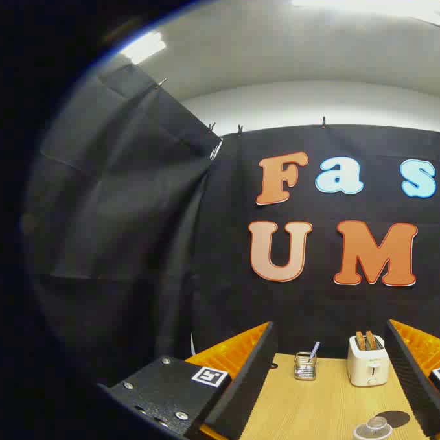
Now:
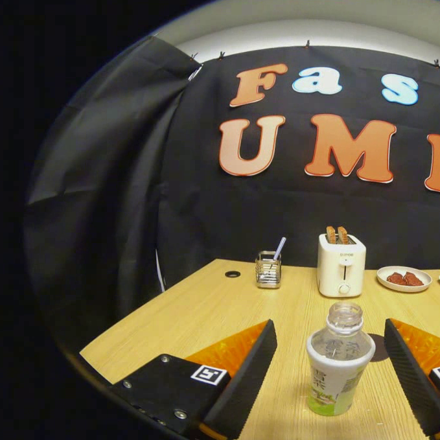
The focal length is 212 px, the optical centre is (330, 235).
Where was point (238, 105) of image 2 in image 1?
[264, 204]
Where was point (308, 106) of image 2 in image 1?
[333, 210]
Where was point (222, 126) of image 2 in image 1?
[251, 227]
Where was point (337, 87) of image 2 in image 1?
[359, 185]
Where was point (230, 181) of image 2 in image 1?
[263, 283]
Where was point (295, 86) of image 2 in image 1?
[318, 184]
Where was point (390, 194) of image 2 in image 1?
[413, 294]
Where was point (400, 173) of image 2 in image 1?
[422, 274]
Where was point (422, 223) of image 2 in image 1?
out of view
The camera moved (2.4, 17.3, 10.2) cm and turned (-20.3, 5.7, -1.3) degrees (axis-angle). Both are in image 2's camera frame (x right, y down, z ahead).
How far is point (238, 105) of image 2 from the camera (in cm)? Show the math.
Match in image 1: (264, 204)
Lens distortion: too large to triangulate
Depth by eye ≈ 71.1 cm
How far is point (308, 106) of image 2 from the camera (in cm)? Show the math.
Match in image 1: (333, 210)
Lens distortion: too large to triangulate
Depth by eye ≈ 73.9 cm
